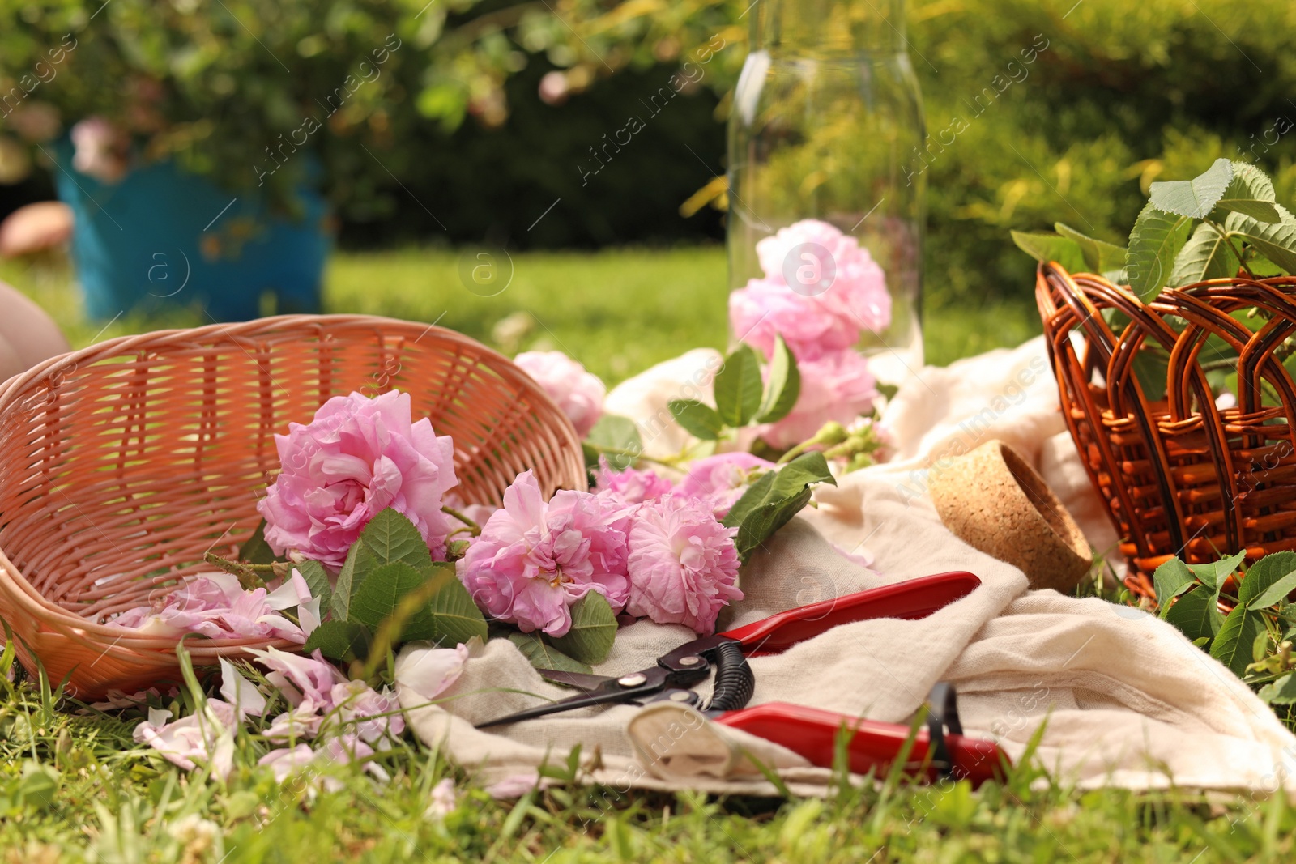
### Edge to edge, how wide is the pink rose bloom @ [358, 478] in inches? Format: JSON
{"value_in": 3.1}

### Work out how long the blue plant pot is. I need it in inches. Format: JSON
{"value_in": 8.8}

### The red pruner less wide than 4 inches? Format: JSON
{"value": true}

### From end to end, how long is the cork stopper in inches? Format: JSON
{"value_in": 2.9}

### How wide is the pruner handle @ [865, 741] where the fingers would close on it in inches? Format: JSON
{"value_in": 0.7}

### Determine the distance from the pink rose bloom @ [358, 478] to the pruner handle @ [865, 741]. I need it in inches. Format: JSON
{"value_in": 8.7}

